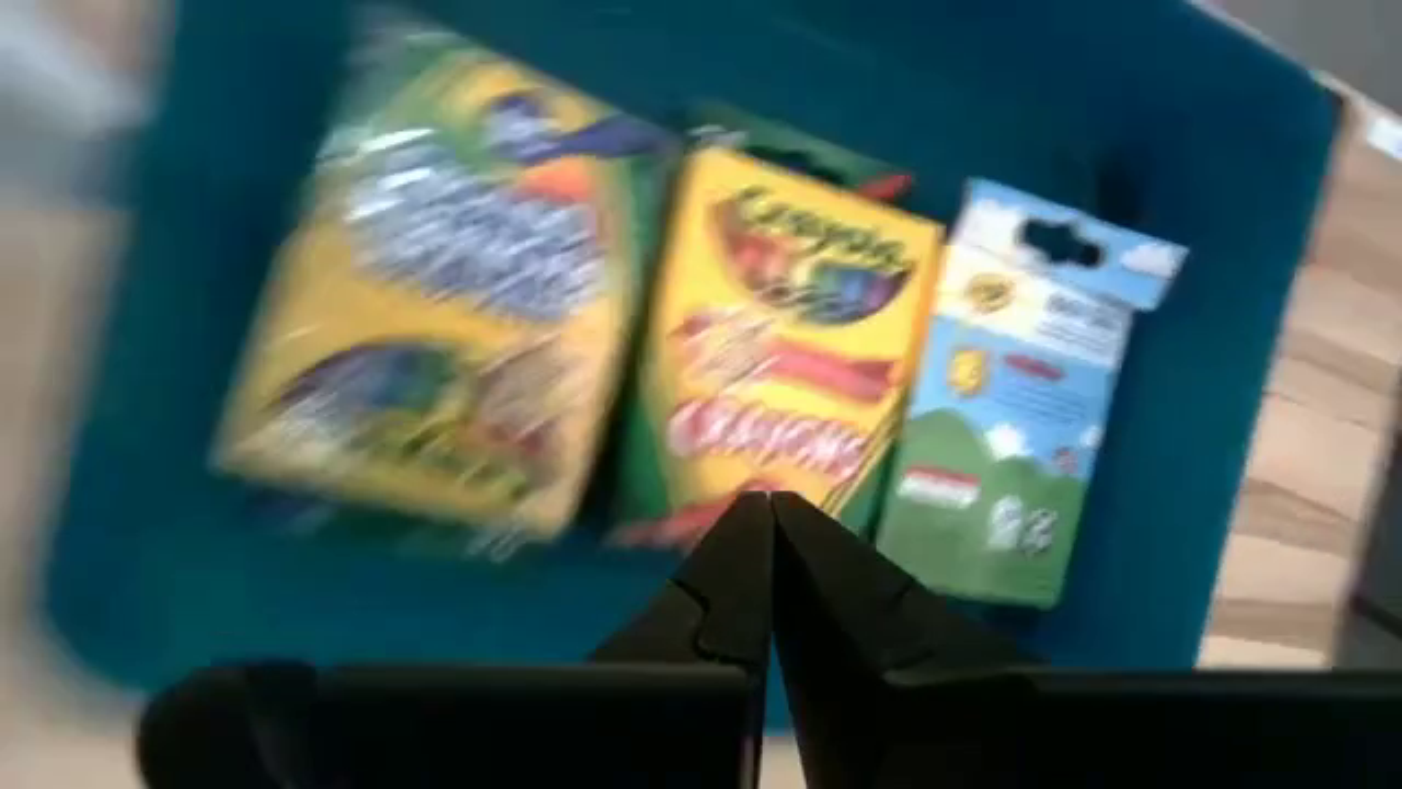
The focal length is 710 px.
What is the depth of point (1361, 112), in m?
0.291
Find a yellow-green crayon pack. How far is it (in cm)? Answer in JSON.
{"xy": [421, 402], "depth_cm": 15.3}
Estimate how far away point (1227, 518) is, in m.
0.194
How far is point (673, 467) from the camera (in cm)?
17.4
